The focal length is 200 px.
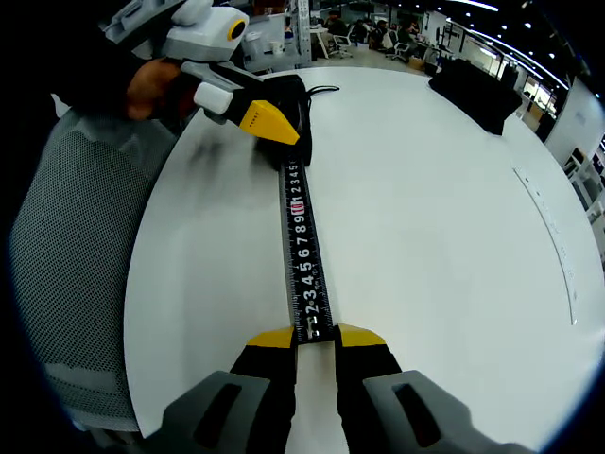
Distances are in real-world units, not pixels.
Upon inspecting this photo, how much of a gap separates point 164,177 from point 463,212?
14.74 inches

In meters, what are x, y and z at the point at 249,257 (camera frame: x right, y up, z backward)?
(-0.049, -0.020, -0.154)

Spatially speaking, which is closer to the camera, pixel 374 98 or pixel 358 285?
pixel 358 285

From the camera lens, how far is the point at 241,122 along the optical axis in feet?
0.456

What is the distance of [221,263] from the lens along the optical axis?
153 millimetres

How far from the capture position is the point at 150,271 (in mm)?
151

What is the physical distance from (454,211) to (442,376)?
0.154m

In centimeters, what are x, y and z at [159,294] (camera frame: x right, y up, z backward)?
(-13.9, -5.7, -14.0)

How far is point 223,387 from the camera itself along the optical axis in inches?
1.93

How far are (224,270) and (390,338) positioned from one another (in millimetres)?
136

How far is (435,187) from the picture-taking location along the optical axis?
0.180 meters

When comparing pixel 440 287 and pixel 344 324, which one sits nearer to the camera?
pixel 344 324

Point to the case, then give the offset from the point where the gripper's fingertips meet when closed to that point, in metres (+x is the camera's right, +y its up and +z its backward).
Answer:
[288,105], offset (-0.023, 0.175, -0.028)

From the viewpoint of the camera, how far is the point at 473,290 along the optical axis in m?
0.125

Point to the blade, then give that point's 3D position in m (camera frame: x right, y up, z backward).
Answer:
[302,256], at (-0.005, -0.016, -0.134)

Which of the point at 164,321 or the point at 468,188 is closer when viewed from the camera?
the point at 164,321

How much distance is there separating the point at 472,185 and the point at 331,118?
0.686ft

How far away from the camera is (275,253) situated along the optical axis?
15.5 cm

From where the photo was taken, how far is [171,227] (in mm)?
175
